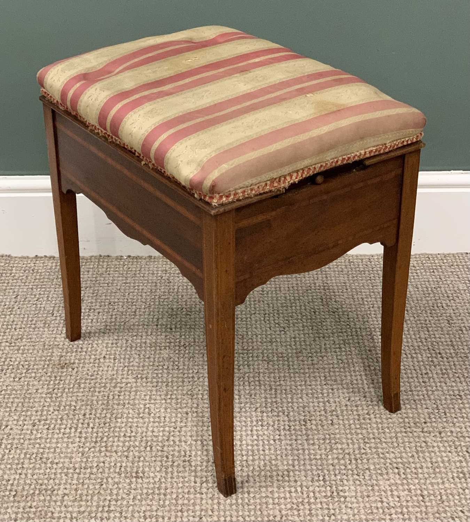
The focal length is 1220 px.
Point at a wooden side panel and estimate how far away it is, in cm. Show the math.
Pixel: (132, 198)
Endpoints: (57, 132), (201, 259)
Size in pixels = √((201 - 57)² + (259 - 132)²) = 192 px
Actual size ≈ 28.2 cm
Distance from the camera = focal length · actual size / size in pixels = 1220 · 28.2 / 192 = 179.2 cm
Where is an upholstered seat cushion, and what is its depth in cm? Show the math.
Pixel: (228, 109)
Endpoints: (40, 83), (418, 135)
Size in pixels = √((418 - 40)² + (135 - 83)²) = 382 px
Actual size ≈ 53.7 cm
Distance from the camera = focal length · actual size / size in pixels = 1220 · 53.7 / 382 = 171.5 cm
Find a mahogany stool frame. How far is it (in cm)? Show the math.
Pixel: (237, 244)
Endpoints: (56, 206), (407, 278)
Size in pixels = √((407 - 56)² + (278 - 206)²) = 358 px
Actual size ≈ 51.5 cm
Distance from the camera = focal length · actual size / size in pixels = 1220 · 51.5 / 358 = 175.5 cm
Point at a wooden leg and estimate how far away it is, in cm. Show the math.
Pixel: (220, 343)
Endpoints: (218, 215), (224, 495)
Size in pixels = √((224 - 218)² + (495 - 215)²) = 280 px
Actual size ≈ 39.0 cm
Distance from the camera = focal length · actual size / size in pixels = 1220 · 39.0 / 280 = 169.9 cm
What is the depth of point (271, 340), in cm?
215.8
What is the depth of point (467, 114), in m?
2.326
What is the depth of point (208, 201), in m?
1.589
